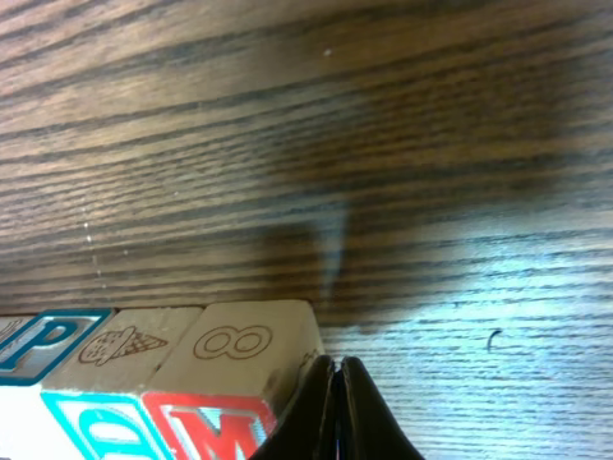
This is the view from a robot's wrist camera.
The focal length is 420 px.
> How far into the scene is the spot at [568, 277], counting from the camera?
81 millimeters.
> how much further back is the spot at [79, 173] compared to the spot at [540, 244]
24 millimeters.
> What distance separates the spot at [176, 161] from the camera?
94 millimeters.
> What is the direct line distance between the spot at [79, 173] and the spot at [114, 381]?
50 millimeters.
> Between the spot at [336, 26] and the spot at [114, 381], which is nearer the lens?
The spot at [336, 26].
